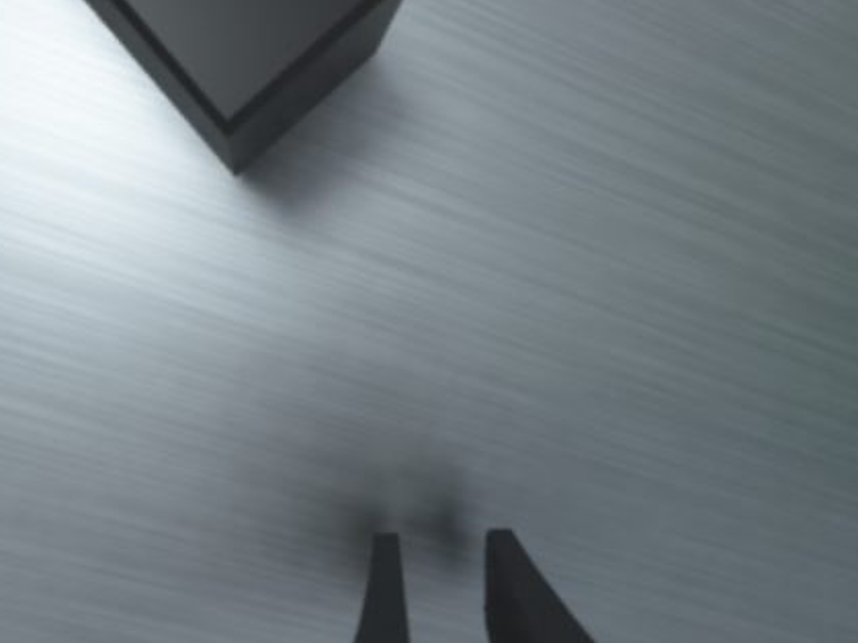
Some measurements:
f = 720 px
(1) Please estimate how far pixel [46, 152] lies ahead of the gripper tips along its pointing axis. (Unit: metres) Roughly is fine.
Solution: Pixel [46, 152]: 0.01 m.
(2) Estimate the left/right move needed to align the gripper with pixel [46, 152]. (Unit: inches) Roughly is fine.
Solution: About 2 in to the left, I think.
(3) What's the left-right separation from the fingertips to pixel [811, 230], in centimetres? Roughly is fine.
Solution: 6 cm to the right, approximately.
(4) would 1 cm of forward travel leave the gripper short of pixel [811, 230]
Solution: Yes.
